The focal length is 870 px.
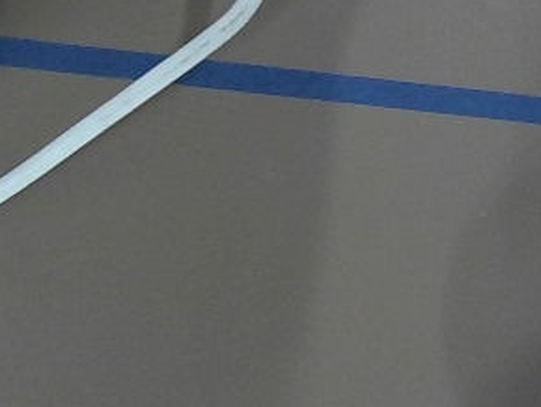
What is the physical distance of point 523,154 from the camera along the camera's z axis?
1.036 feet

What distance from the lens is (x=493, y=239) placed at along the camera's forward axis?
317 mm

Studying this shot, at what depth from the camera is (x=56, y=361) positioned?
30.4 cm

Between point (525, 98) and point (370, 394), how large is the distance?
12.2 centimetres

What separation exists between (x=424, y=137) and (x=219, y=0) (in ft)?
0.288

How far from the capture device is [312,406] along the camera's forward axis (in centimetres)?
31.3

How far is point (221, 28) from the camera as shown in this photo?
0.282 meters

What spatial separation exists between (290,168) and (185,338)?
7.1 centimetres

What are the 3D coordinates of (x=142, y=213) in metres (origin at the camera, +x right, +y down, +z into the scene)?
(-0.045, 0.004, 0.304)

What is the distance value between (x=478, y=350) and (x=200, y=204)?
0.115 m

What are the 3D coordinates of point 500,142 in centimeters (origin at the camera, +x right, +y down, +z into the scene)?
(8.4, -2.2, 31.5)

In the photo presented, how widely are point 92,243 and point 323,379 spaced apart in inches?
3.77

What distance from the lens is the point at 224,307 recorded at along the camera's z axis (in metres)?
0.309

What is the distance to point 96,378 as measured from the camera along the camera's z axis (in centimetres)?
30.6

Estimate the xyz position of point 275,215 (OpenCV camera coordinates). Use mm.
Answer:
(2, 4, 309)

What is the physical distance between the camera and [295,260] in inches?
12.21

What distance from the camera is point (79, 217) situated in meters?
0.303
